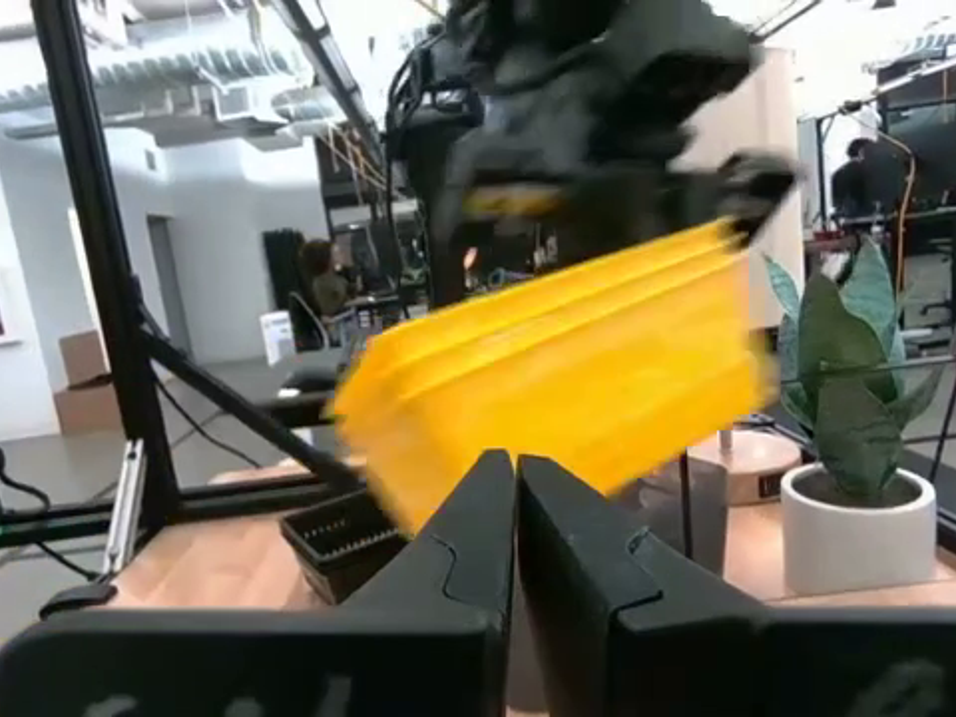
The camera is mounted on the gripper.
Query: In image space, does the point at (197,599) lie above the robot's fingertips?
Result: No.
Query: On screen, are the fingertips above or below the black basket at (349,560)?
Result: Above.
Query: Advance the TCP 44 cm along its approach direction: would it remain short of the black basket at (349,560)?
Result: No.
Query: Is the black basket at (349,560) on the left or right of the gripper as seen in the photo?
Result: Left.
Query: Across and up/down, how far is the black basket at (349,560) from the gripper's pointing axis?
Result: Left: 9.4 cm, down: 26.3 cm.
